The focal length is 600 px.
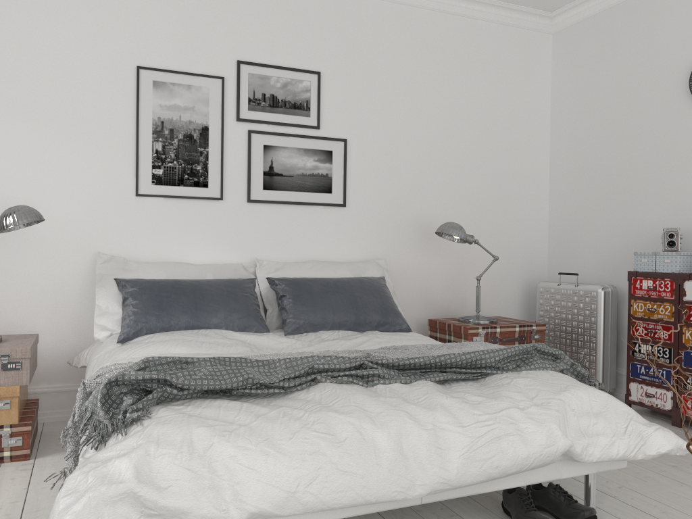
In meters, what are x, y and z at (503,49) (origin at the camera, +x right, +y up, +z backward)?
(1.27, 1.70, -4.85)

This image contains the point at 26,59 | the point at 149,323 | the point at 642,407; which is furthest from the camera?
the point at 642,407

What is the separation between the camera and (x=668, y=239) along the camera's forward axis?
380cm

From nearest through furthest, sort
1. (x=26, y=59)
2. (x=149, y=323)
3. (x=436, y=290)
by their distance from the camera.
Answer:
(x=149, y=323)
(x=26, y=59)
(x=436, y=290)

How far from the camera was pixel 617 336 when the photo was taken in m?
4.40

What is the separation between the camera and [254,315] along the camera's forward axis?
11.1 ft

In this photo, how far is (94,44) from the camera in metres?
3.64

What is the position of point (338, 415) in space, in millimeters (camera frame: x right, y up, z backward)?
(-23, -502, -1931)

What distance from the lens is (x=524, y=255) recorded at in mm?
4973

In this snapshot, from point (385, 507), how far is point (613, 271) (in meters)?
3.20

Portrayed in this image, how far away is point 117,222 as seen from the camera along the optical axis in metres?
3.72

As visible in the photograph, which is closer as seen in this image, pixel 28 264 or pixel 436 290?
pixel 28 264

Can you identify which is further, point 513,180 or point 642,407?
point 513,180

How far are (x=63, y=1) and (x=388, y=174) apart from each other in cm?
236

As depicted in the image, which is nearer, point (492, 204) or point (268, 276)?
point (268, 276)

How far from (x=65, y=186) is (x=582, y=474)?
3.15 meters

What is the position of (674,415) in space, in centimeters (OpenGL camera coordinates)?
(200, -95, -365)

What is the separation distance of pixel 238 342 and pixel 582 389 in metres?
1.68

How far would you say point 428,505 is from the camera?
2.46m

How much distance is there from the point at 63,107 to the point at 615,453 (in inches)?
134

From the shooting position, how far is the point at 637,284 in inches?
154

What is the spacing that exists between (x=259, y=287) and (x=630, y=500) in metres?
2.44

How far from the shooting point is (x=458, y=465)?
192 centimetres
